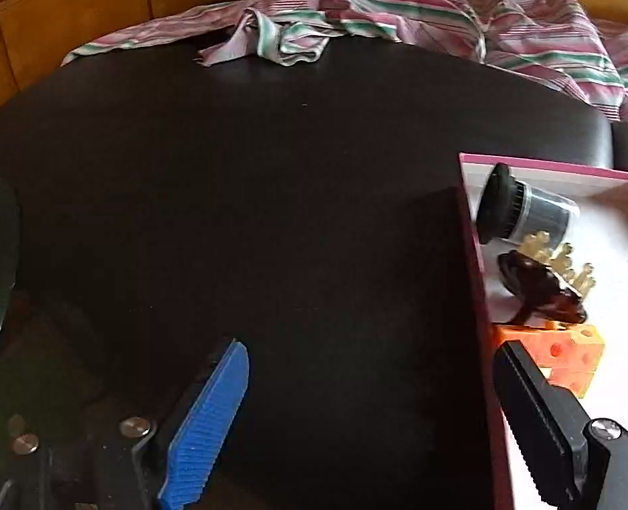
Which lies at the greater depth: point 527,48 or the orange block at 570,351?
point 527,48

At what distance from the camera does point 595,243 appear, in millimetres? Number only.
269

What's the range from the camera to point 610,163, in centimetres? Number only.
35.7

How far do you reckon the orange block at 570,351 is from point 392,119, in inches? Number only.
11.9

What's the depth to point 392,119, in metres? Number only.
0.403

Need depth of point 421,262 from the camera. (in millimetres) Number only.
279

